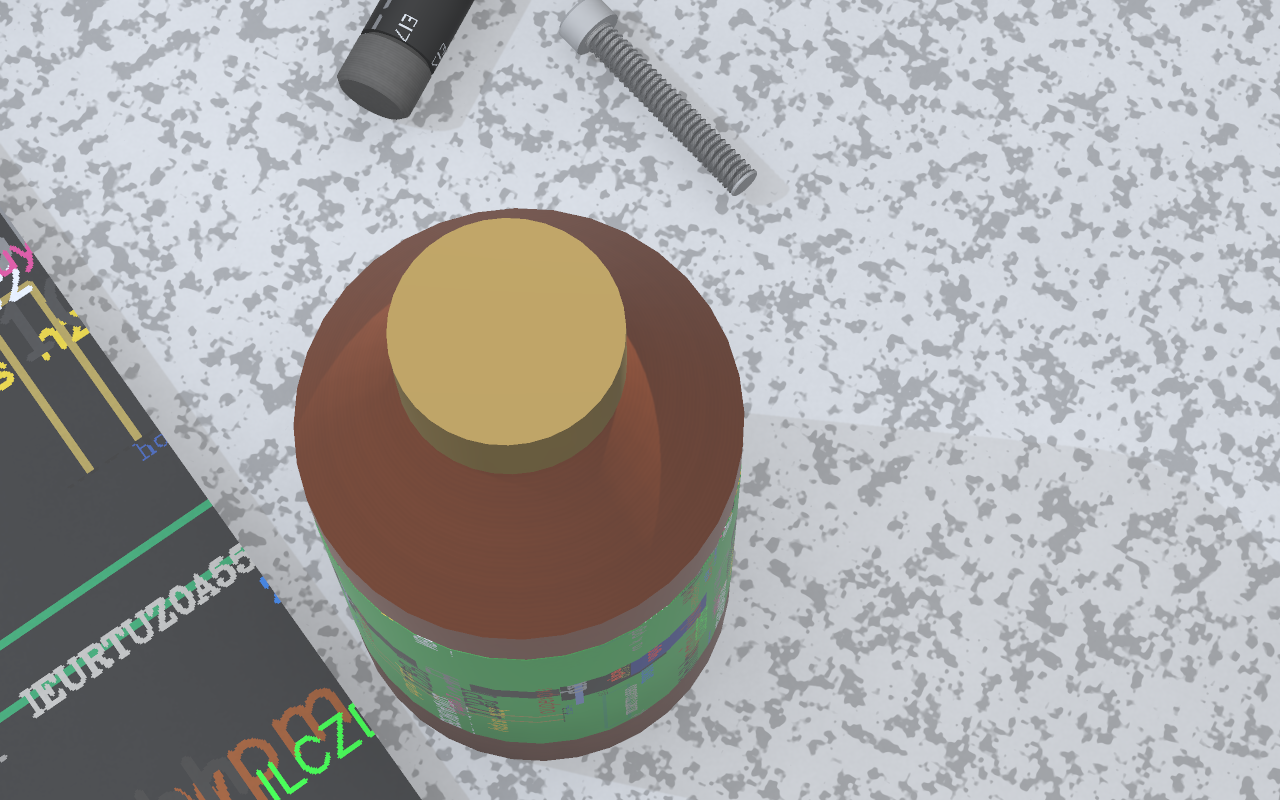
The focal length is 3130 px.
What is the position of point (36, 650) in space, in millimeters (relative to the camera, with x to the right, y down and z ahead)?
(-95, 40, 494)

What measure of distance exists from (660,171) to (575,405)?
5.85 inches

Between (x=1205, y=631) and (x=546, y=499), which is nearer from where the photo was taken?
(x=546, y=499)

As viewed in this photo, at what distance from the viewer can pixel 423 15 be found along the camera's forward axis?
525mm

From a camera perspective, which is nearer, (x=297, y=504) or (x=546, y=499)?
(x=546, y=499)

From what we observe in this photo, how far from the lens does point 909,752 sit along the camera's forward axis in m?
0.501

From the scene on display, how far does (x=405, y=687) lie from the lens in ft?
1.579

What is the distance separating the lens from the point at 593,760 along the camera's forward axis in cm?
50.0

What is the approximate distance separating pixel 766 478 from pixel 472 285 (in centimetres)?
13.2

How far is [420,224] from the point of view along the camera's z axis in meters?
0.528

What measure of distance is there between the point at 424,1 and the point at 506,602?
0.480ft

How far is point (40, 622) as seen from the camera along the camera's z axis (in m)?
0.496

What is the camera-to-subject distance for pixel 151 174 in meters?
0.531

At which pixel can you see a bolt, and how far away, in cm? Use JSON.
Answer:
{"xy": [653, 92], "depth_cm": 52.8}

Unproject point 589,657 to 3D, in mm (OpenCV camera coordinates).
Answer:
(-7, 36, 435)

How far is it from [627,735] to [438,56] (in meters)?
0.120

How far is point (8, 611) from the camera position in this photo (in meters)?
0.496
